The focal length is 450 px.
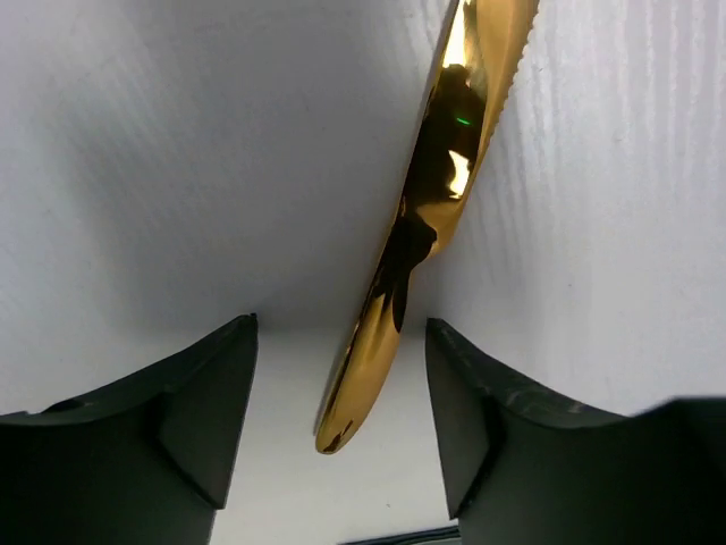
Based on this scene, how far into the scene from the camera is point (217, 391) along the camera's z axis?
4.35 inches

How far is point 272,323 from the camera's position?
5.94 inches

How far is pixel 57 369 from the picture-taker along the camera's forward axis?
16.5cm

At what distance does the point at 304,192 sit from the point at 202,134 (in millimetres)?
31

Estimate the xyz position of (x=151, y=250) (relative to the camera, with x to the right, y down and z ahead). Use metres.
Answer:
(-0.062, -0.008, 0.136)

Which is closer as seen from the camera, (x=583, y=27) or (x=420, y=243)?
(x=583, y=27)

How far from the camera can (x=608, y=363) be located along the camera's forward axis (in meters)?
0.157

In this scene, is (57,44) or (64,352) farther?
(64,352)

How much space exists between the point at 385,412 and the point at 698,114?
0.136m

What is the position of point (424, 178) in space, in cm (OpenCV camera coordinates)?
(1.9, -2.6, 11.8)

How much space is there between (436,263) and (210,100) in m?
0.078

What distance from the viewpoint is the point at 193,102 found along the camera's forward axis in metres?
0.113

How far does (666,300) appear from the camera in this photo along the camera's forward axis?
0.466ft

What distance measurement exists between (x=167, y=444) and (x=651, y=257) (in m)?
0.140

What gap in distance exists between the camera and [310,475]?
7.77 inches

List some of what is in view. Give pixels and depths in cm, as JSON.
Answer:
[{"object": "gold knife", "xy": [427, 216], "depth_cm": 12.4}]

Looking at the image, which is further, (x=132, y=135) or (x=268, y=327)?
(x=268, y=327)

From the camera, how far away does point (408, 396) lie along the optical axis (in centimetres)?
16.9
